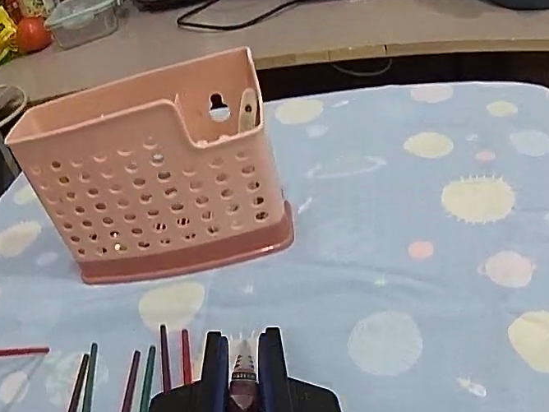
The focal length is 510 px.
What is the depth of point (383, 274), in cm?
34.8
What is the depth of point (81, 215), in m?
0.377
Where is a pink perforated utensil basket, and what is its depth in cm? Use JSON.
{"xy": [152, 184], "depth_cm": 35.5}
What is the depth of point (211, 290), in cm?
37.7
